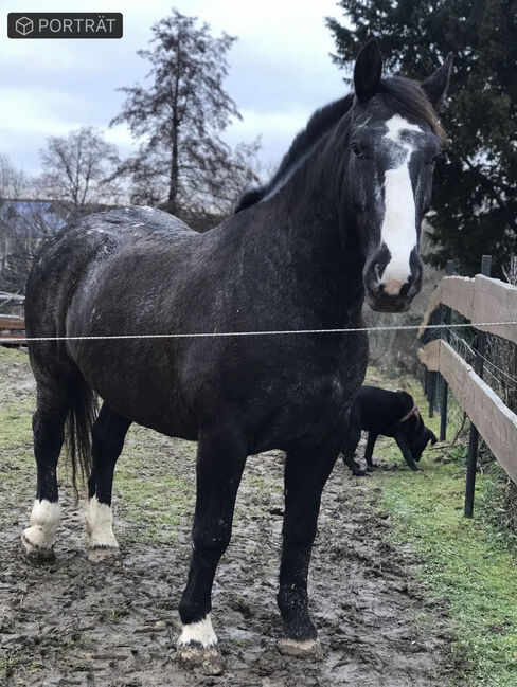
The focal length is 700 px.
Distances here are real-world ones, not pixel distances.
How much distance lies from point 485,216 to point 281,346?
12213mm

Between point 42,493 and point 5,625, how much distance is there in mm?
1020

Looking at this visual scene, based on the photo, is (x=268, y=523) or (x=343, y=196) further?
(x=268, y=523)

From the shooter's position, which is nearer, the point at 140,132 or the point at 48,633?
the point at 48,633

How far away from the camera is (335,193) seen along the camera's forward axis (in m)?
2.82

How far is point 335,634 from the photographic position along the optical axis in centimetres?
338

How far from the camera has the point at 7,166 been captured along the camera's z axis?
31641mm

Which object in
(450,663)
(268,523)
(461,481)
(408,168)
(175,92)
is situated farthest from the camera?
(175,92)

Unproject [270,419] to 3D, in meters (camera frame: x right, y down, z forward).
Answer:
(0.05, 0.32, 2.91)

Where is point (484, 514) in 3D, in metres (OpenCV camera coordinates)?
(1.69, 1.28, 5.21)

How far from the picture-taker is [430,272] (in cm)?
2400

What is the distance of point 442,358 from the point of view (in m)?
6.29

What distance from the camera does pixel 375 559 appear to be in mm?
4340

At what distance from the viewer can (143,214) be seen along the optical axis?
15.1 feet

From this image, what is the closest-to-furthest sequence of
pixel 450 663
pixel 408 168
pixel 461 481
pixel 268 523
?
pixel 408 168 < pixel 450 663 < pixel 268 523 < pixel 461 481

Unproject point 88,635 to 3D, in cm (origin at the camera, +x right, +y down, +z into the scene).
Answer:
(-79, 136, 325)

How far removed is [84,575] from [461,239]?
11.6m

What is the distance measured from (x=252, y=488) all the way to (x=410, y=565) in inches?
74.1

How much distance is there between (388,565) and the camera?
427cm

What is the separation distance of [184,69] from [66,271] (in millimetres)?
15781

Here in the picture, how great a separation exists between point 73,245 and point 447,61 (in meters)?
2.49

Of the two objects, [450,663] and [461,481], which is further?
[461,481]

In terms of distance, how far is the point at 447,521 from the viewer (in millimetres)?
5160
